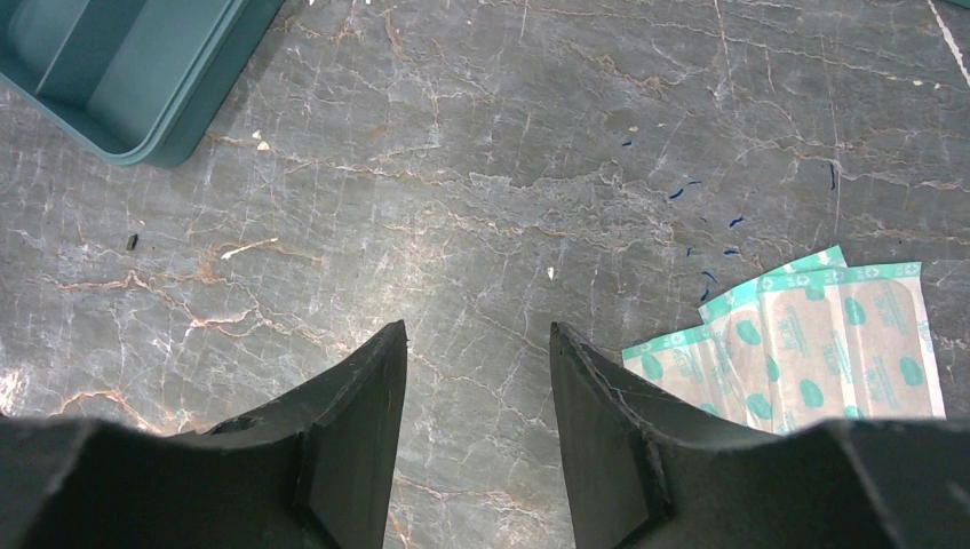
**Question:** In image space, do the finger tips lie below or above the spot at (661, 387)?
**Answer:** The finger tips appear above the spot at (661, 387) in the frame.

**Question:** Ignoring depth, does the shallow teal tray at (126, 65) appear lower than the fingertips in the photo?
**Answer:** No.

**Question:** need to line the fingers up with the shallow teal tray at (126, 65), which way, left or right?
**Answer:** Horizontally, the shallow teal tray at (126, 65) is offset from the gripper to the left.

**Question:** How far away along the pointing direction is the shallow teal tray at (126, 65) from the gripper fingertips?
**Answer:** The axial distance from the jaws to the shallow teal tray at (126, 65) is 18.0 cm.

